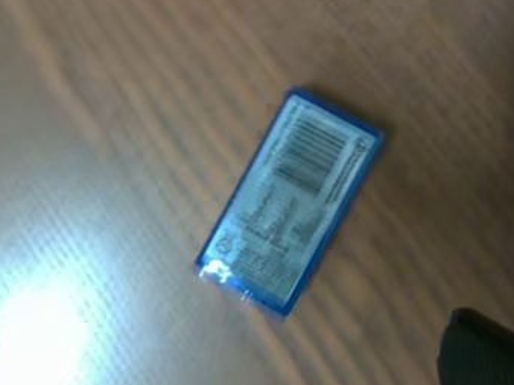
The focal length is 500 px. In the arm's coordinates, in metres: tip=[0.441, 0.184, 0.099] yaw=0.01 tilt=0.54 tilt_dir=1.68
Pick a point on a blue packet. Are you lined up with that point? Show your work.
Blue packet: at (300, 183)
Spot straight below the gripper: (220, 268)
Error right in the picture ≈ 0.030 m
Error up in the picture ≈ 0.032 m
Picture right, in the arm's axes = (cos(yaw), sin(yaw)) = (cos(0.01), sin(0.01)) = (1.000, 0.010)
Picture up, in the arm's axes = (-sin(yaw), cos(yaw)) = (-0.010, 1.000)
Move = error right × picture right + error up × picture up = 0.030 × (1.000, 0.010) + 0.032 × (-0.010, 1.000) = (0.030, 0.032) m
Target = tip + move = (0.441, 0.184) + (0.030, 0.032) = (0.471, 0.216) m
Distance to move = √(0.030² + 0.032²) = 0.044 m
Lined up (within 0.02 m)? 0.044 ≥ 0.02, so no
